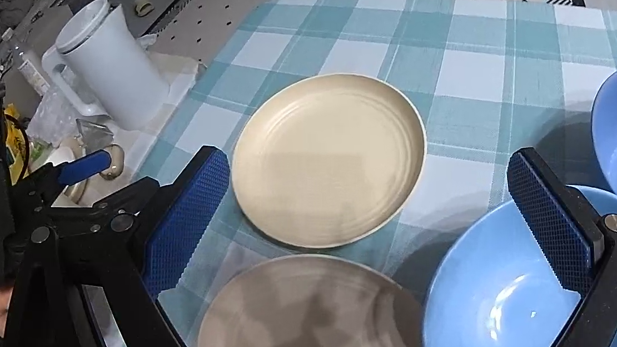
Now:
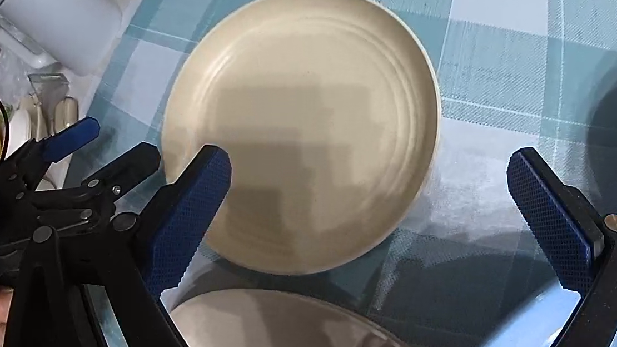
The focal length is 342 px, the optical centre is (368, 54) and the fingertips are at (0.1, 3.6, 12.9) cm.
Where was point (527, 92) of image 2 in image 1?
[486, 137]
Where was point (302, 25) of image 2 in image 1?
[334, 98]
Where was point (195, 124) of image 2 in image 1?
[255, 163]
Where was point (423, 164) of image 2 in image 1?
[411, 183]
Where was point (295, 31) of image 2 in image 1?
[330, 101]
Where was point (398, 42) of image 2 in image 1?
[400, 107]
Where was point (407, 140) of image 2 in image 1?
[403, 167]
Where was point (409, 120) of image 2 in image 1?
[404, 155]
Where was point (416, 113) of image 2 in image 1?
[409, 150]
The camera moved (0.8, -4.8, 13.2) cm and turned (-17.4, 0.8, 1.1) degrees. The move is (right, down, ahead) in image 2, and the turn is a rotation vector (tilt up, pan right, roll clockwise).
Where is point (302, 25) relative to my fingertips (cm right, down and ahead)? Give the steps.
Match in image 1: (334, 98)
Lens distortion: small
Corrected for the turn = (334, 98) rotated by (17.4, -0.8, -1.1) degrees = (329, -6)
Shift in y = -6 - 25 = -31 px
Pixels from centre = -6 - 54 = -60 px
Depth = (focal length * move down - pixels from centre * move ahead) / shift = (342 * (-4.8) - (-60) * 13.2) / (-31) = (-1641.6 - (-792)) / (-31) = -849.6 / (-31) = 27.4 cm
Right of the camera = (x - centre x) * depth / focal length = (302 - 368) * 27.4 / 342 = -5.3 cm
Down from the camera = (y - centre y) * depth / focal length = (25 - 54) * 27.4 / 342 = -2.3 cm
Offset = (right, down, depth) - fingertips = (-5.3, -2.3, 27.4) - (0.1, 3.6, 12.9) = (-5.4, -5.9, 14.5) cm
Would closing now pinch that exact spot? no
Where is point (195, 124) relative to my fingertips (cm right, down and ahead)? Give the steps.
Match in image 1: (255, 163)
Lens distortion: significant, but it mostly cancels in the depth
Corrected for the turn = (255, 163) rotated by (17.4, -0.8, -1.1) degrees = (256, 58)
Shift in y = 58 - 124 = -66 px
Pixels from centre = 58 - 54 = 4 px
Depth = (focal length * move down - pixels from centre * move ahead) / shift = (342 * (-4.8) - 4 * 13.2) / (-66) = (-1641.6 - 52.8) / (-66) = -1694.4 / (-66) = 25.7 cm
Right of the camera ~ -14.5 cm
Down from the camera ~ 5.8 cm
Offset = (right, down, depth) - fingertips = (-14.5, 5.8, 25.7) - (0.1, 3.6, 12.9) = (-14.6, 2.2, 12.8) cm
Would closing now pinch that exact spot? no
